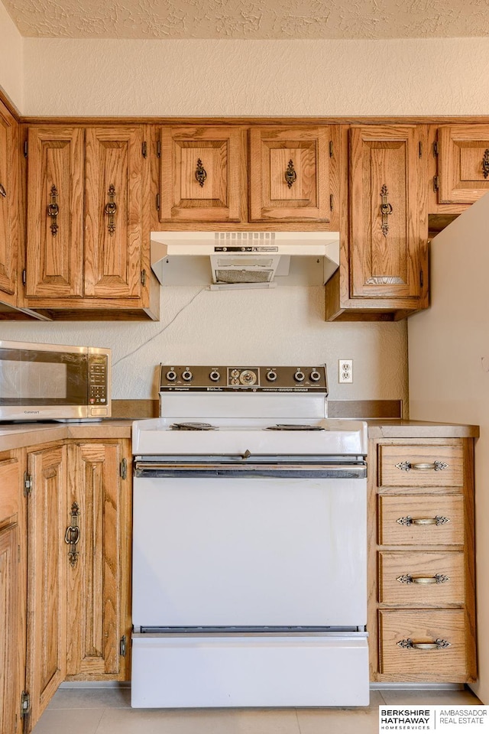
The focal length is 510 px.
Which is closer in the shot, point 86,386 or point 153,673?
point 153,673

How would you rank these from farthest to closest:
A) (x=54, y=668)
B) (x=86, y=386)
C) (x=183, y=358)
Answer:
1. (x=183, y=358)
2. (x=86, y=386)
3. (x=54, y=668)

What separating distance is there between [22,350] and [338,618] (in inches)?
54.3

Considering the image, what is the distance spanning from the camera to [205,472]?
1.65m

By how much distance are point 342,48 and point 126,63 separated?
910mm

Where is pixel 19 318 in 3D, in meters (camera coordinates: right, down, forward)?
(-1.00, -0.22, 2.24)

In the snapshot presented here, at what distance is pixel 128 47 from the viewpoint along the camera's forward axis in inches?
83.9

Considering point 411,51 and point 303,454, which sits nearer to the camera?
point 303,454

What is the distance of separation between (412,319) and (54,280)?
1.52 meters

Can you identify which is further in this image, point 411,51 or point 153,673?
point 411,51

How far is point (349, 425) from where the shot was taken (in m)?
1.71

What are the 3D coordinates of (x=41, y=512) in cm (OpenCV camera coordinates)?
(-59, 42, 147)

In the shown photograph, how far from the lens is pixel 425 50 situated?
213 cm

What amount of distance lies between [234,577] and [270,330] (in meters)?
1.08

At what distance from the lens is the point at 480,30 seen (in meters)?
2.10

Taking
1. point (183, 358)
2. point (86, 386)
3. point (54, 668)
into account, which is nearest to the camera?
point (54, 668)

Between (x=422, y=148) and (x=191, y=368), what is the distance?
1305 millimetres

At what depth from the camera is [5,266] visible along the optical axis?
1904 millimetres

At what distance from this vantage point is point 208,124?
2033mm

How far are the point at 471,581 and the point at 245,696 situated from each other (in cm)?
82

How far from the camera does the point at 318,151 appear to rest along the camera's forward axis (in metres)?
2.03

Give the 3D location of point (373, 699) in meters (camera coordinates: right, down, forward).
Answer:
(0.43, 1.10, 1.67)

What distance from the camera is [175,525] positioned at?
1.66 meters
